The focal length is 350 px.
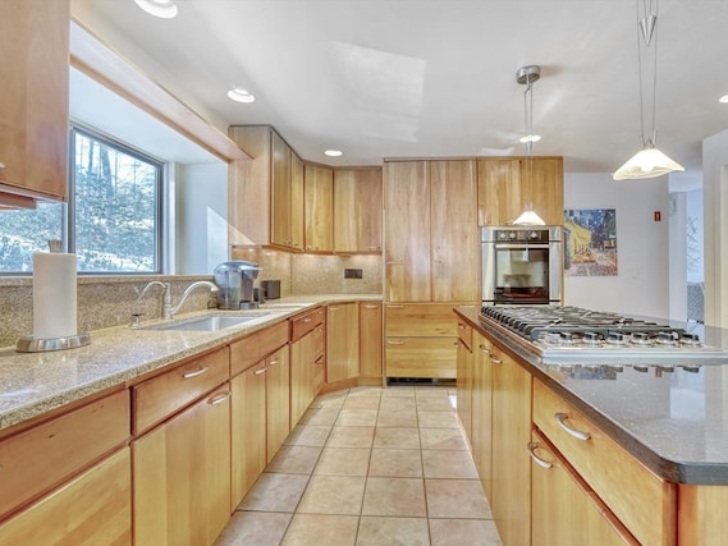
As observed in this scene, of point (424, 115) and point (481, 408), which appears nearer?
point (481, 408)

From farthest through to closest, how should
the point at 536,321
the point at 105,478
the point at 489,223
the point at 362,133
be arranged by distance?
the point at 489,223, the point at 362,133, the point at 536,321, the point at 105,478

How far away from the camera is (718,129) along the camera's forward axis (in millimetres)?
2787

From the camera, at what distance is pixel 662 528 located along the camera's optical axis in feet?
1.63

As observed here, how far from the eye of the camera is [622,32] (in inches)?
64.2

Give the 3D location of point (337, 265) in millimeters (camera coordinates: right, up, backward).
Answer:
(-305, 91, -4168)

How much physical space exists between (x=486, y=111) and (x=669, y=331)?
1.95 m

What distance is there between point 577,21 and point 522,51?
28cm

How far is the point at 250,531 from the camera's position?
61.5 inches

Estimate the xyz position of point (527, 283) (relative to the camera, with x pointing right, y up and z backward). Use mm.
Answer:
(1653, -103, -3439)

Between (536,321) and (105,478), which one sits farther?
(536,321)

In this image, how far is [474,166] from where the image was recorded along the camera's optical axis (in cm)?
350

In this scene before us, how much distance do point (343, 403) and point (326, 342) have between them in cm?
56

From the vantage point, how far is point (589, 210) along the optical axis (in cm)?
409

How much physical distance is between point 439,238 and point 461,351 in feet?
4.67

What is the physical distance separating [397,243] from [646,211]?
3.09m

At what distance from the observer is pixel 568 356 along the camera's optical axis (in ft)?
3.18

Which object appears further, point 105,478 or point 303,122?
point 303,122

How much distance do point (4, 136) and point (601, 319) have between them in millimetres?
2067

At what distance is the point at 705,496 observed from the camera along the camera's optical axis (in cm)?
46

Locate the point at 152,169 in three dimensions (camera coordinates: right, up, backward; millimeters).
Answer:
(-1518, 750, -2610)

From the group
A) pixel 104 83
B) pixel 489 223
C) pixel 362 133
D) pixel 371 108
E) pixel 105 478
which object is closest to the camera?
pixel 105 478

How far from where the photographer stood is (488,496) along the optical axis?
5.33 ft
